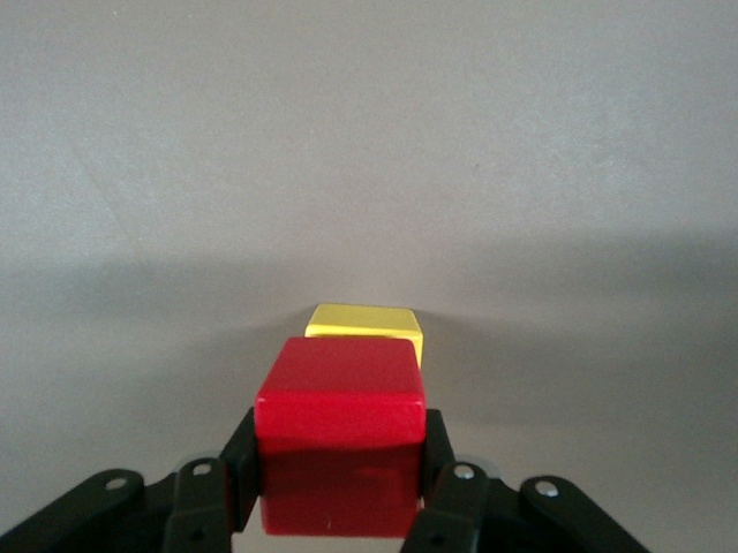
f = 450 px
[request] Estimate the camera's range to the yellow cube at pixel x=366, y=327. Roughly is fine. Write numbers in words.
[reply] Nineteen centimetres.
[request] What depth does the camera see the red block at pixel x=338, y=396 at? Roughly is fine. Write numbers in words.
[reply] Fourteen centimetres.
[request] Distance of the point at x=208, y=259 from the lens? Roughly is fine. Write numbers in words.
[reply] Twenty-four centimetres.
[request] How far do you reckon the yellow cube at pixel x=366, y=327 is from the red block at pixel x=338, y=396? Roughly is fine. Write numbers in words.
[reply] Six centimetres.
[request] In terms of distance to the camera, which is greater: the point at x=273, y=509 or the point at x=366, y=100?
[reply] The point at x=366, y=100.
